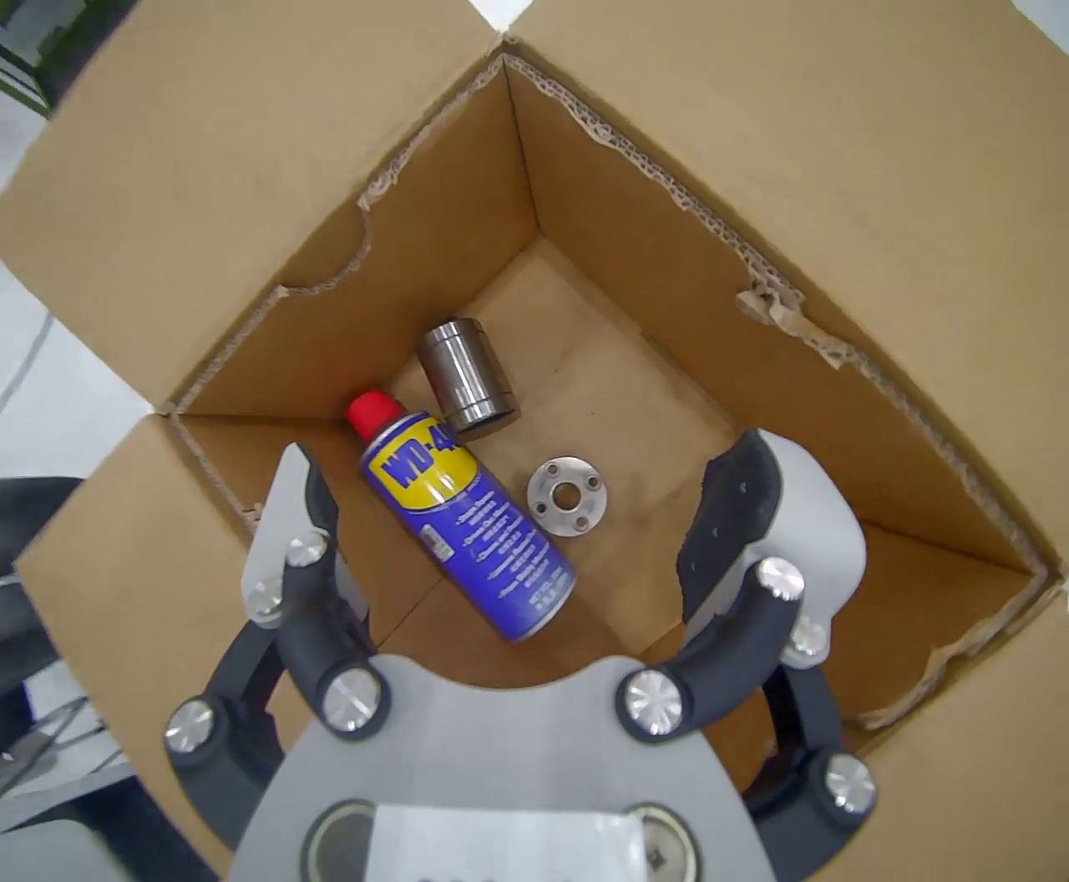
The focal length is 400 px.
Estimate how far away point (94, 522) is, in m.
0.176
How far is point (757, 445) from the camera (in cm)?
8.8
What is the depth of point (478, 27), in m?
0.151
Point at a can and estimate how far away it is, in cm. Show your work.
Position in the image: (484, 540)
Edge pixels: (356, 399), (552, 616)
Size in the image = √((552 - 356)² + (616 - 399)²) = 292 px
Physical size ≈ 19.0 cm
Depth = focal length × physical size / size in the image = 400 × 19.0 / 292 = 26.0 cm
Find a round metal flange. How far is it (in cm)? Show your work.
Position in the image: (558, 479)
Edge pixels: (567, 456), (567, 536)
Size in the image = 536 - 456 = 80 px
Physical size ≈ 5.6 cm
Depth = focal length × physical size / size in the image = 400 × 5.6 / 80 = 28.0 cm
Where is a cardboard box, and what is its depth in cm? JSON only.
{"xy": [699, 221], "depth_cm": 14.2}
